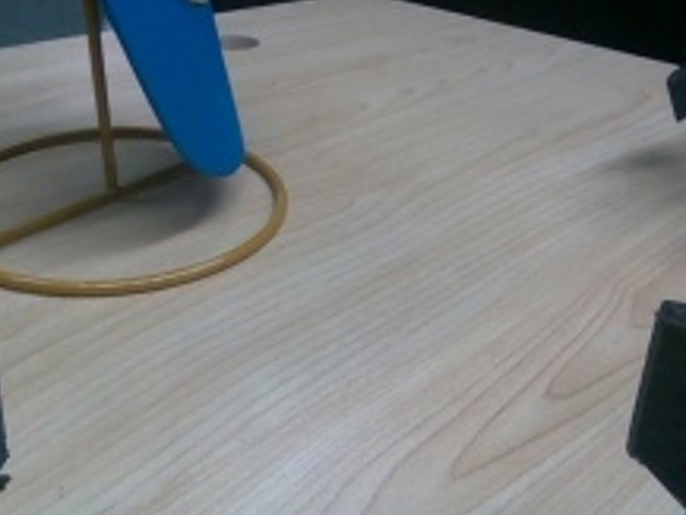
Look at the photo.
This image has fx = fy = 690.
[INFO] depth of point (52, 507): 16 centimeters
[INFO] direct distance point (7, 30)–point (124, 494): 180 centimeters
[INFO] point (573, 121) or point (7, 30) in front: point (573, 121)
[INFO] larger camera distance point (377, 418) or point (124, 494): point (377, 418)
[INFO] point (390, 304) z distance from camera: 26 centimeters
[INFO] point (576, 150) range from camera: 41 centimeters
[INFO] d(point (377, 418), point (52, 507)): 9 centimeters
